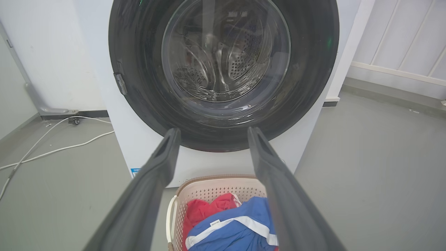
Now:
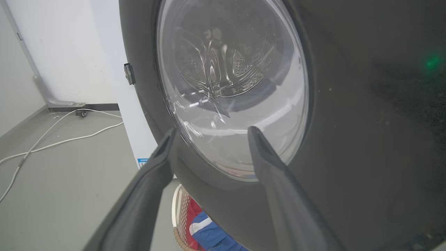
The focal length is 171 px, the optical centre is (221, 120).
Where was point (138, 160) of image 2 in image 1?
[132, 170]
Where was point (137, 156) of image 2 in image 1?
[130, 165]
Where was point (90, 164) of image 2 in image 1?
[83, 174]
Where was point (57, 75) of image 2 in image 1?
[49, 83]
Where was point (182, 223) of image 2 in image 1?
[178, 237]
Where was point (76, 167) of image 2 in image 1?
[68, 178]
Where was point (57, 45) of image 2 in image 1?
[48, 52]
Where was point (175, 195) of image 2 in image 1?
[170, 207]
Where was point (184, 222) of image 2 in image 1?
[180, 235]
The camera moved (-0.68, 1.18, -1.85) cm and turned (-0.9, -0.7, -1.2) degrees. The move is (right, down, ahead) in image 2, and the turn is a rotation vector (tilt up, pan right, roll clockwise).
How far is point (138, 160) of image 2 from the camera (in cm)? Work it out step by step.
In image 1: (132, 170)
Lens distortion: small
With the camera's turn undone = (132, 170) rotated by (0.9, 0.7, 1.2) degrees = (134, 165)
Parallax in y = 165 - 160 = 5 px, too small to triangulate
Depth ≈ 57.5 cm
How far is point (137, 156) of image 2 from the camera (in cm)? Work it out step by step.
In image 1: (130, 165)
Lens distortion: small
With the camera's turn undone = (130, 165) rotated by (0.9, 0.7, 1.2) degrees = (132, 160)
Parallax in x = 132 - 137 = -5 px, too small to triangulate
Depth ≈ 56.4 cm
